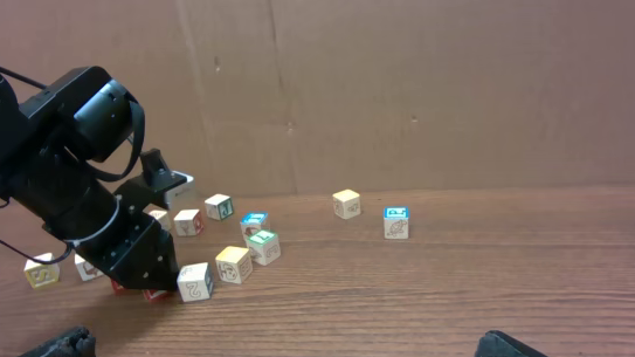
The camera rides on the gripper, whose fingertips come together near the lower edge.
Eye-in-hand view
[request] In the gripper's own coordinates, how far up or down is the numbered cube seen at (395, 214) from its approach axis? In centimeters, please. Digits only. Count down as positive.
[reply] 13.3
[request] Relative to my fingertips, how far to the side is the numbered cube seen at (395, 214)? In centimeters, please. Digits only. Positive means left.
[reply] -12.4
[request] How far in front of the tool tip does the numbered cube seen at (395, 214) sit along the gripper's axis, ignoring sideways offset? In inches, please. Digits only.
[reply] 14.1
